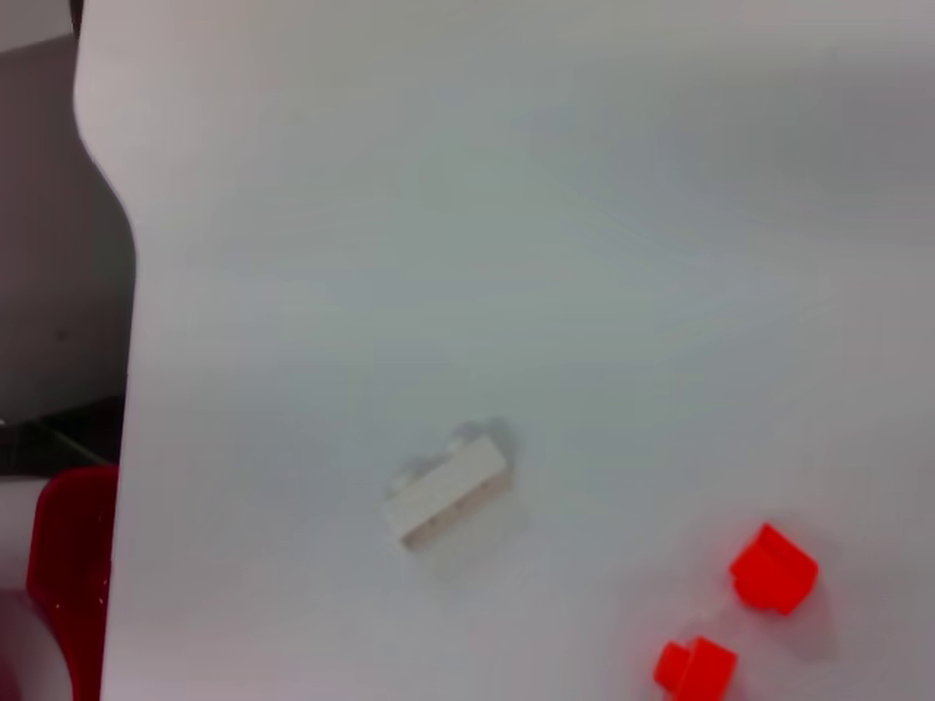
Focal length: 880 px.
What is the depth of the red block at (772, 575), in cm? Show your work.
True size ~ 1.7 cm
Edges: (750, 604), (796, 546)
Size in pixels = sqrt((796 - 750)**2 + (604 - 546)**2) = 74 px
Depth = focal length * true size / size in pixels = 880 * 1.7 / 74 = 20.2 cm
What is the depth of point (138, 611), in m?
0.220
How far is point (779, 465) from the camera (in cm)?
22.0
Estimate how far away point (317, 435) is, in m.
0.232
